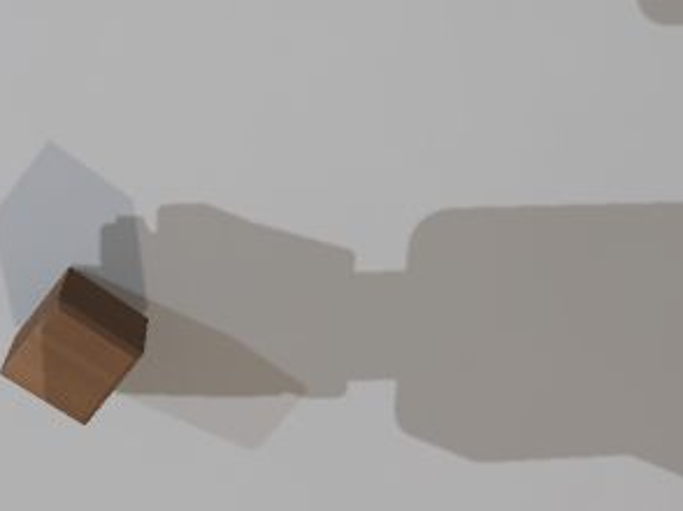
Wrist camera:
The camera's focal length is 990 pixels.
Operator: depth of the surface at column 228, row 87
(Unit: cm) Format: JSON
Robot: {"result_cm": 17.1}
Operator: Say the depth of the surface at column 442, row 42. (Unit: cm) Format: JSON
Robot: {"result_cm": 17.3}
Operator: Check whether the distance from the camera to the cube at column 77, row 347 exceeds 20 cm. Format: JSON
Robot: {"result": false}
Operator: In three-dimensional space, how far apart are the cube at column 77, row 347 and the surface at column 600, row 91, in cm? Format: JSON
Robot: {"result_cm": 10.3}
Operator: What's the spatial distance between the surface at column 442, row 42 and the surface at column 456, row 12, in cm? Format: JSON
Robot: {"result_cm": 0.6}
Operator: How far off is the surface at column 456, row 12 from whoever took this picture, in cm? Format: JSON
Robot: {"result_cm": 17.2}
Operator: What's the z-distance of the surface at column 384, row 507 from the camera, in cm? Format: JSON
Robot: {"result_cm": 20.6}
